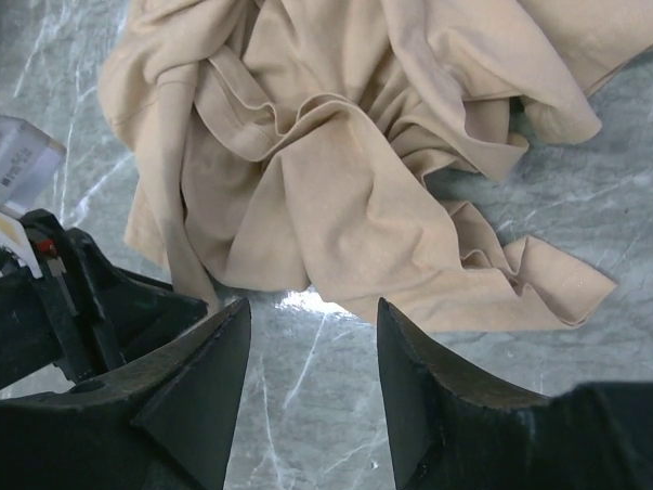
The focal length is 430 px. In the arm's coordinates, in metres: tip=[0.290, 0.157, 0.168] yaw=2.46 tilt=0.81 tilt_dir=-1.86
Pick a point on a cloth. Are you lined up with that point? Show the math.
Cloth: at (286, 125)
Where the gripper would land, going straight down: (394, 262)
Gap right in the picture ≈ -0.075 m
Gap up in the picture ≈ 0.086 m
Picture right, in the arm's axes = (cos(yaw), sin(yaw)) = (cos(2.46), sin(2.46)) = (-0.777, 0.630)
Picture up, in the arm's axes = (-sin(yaw), cos(yaw)) = (-0.630, -0.777)
Move = gap right × picture right + gap up × picture up = -0.075 × (-0.777, 0.630) + 0.086 × (-0.630, -0.777) = (0.004, -0.114) m
Goal = tip + move = (0.290, 0.157) + (0.004, -0.114) = (0.294, 0.043) m
Distance to move = √(0.004² + (-0.114)²) = 0.114 m
Lined up (within 0.02 m)? 0.114 ≥ 0.02, so no
